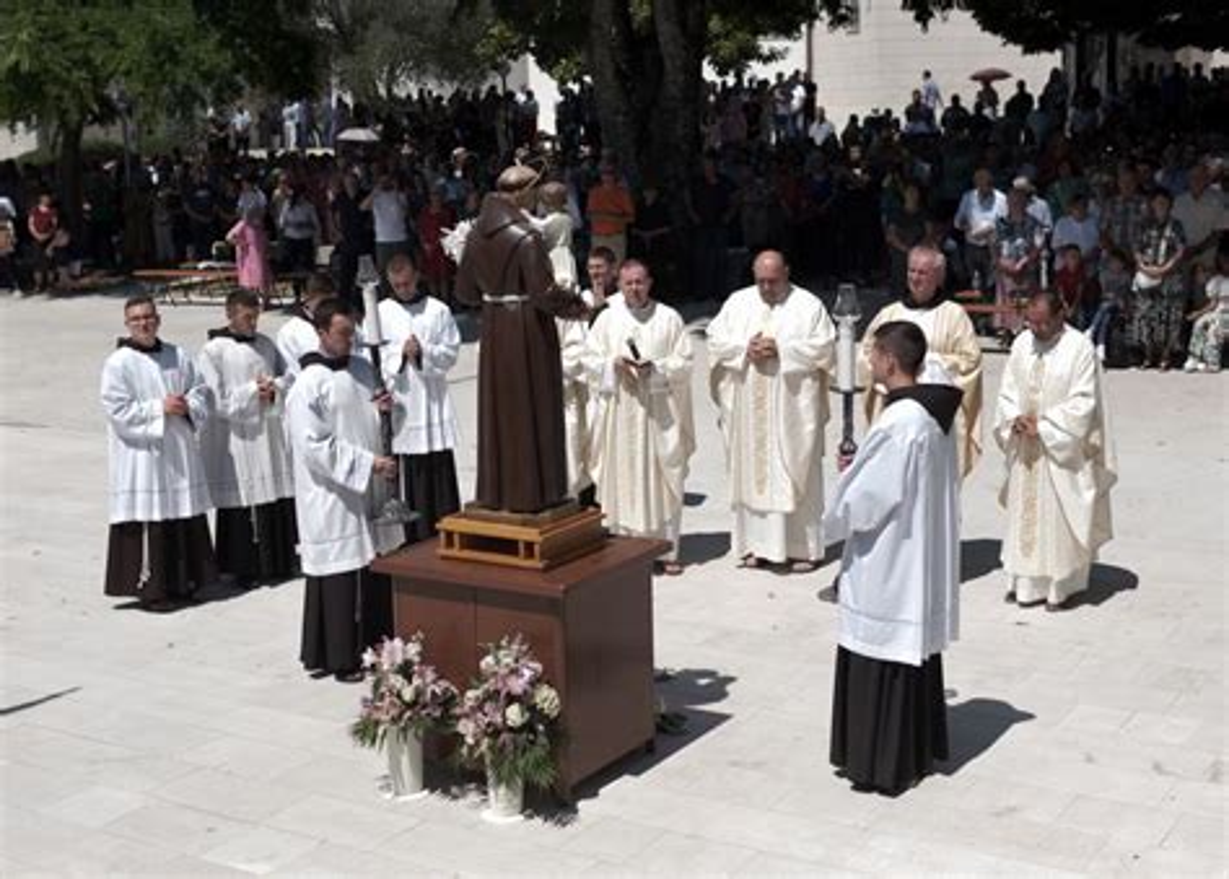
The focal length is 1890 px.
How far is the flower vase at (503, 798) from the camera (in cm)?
799.6
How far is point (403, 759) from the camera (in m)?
8.23
